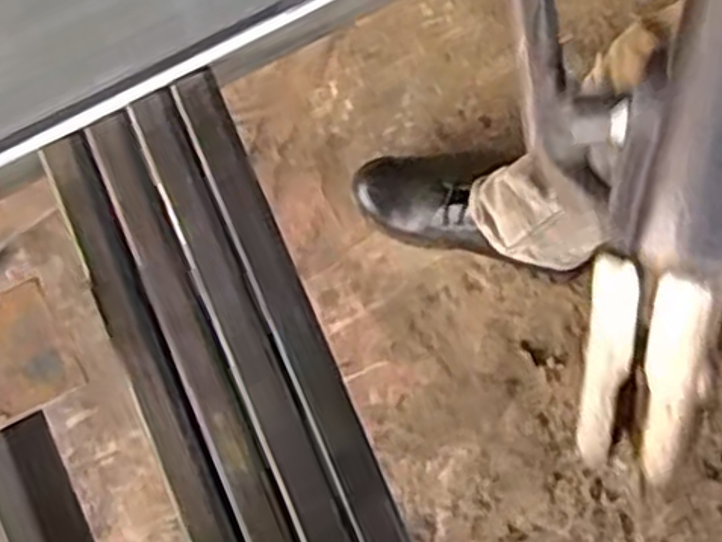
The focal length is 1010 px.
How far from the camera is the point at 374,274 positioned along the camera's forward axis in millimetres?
1272

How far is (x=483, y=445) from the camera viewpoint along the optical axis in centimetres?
124.4

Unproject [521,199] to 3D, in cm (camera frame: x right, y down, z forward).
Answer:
(17.5, -8.0, 109.1)

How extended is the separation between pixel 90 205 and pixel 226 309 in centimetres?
5.2

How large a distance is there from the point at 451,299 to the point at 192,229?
0.989 metres

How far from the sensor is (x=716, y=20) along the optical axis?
0.245 meters

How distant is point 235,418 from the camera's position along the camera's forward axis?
28.5cm

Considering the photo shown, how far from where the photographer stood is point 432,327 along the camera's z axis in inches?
49.84

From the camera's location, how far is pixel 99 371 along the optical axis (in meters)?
1.307

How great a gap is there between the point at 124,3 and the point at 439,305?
3.264 feet

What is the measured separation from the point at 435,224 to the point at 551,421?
28.0 centimetres

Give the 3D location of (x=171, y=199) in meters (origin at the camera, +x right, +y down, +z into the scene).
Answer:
(-0.056, -0.022, 0.299)

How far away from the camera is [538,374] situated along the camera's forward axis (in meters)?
1.253

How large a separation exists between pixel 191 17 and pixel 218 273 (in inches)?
3.04

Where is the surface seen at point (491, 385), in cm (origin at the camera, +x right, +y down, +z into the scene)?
(16.1, 13.8, 125.4)

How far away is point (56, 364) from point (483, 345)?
1010mm

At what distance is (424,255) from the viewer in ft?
4.192

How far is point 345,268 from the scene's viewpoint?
127.6 centimetres
